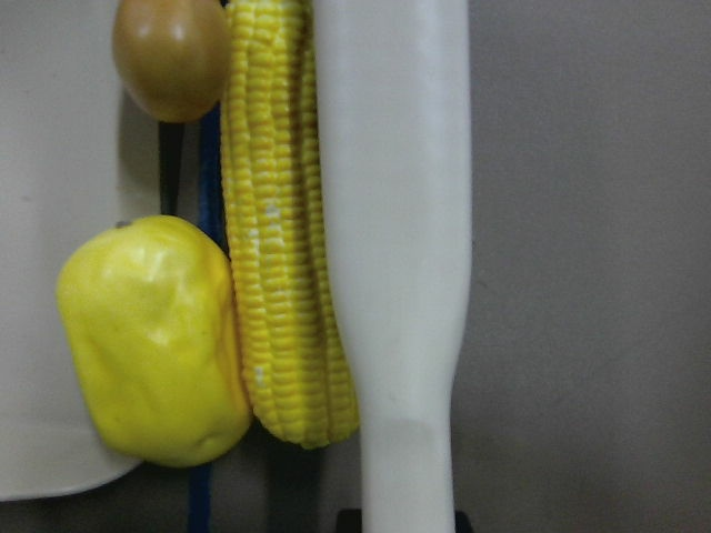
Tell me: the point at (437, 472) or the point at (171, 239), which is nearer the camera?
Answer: It looks like the point at (437, 472) is nearer.
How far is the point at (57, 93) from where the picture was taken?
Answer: 20.1 cm or so.
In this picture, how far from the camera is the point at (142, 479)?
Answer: Around 23.4 cm.
